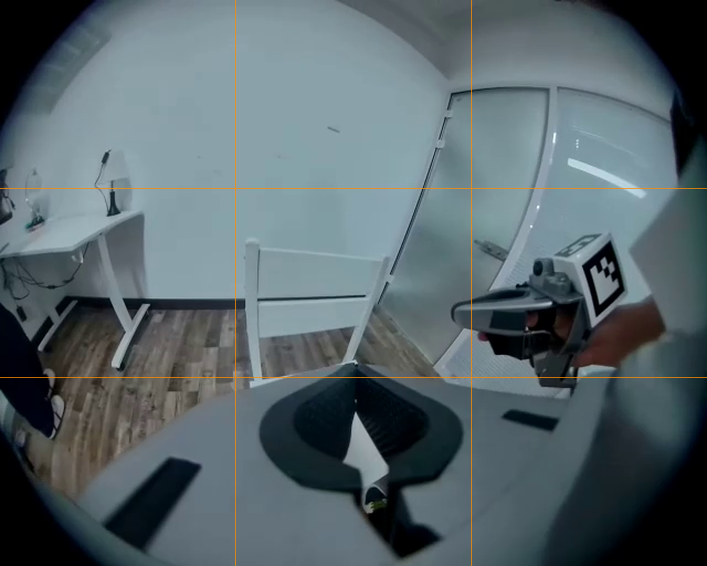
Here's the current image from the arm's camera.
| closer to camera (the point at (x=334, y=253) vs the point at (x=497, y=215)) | The point at (x=497, y=215). |
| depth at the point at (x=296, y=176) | 0.979 m. |
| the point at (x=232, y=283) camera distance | 1.138 m. |
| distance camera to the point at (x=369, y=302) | 0.524 m. |
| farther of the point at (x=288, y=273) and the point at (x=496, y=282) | The point at (x=496, y=282). |
